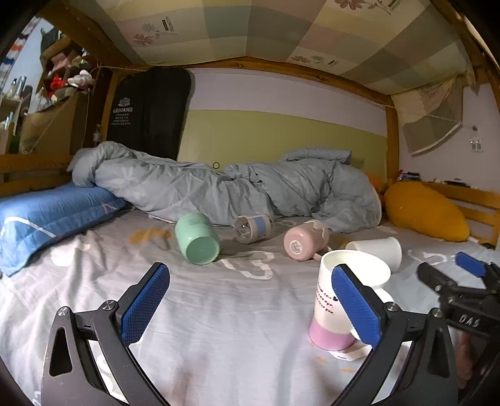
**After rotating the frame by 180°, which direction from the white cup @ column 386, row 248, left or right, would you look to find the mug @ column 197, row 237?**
Right.

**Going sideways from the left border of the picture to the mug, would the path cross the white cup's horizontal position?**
No.

